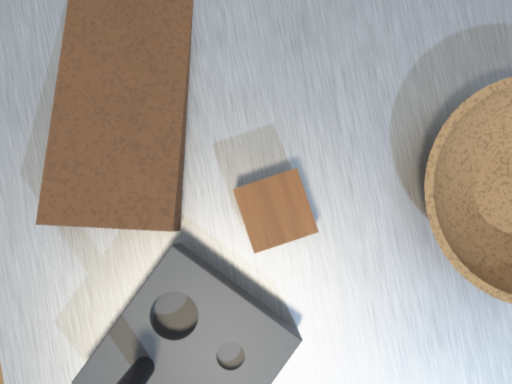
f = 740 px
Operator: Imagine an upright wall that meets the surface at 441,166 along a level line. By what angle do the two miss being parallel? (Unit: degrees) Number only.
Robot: 31
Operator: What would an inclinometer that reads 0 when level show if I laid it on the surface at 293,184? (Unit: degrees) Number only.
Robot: 0
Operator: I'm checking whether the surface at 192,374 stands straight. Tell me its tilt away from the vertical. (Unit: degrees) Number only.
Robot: 90
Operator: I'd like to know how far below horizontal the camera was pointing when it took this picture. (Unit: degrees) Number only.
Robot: 88
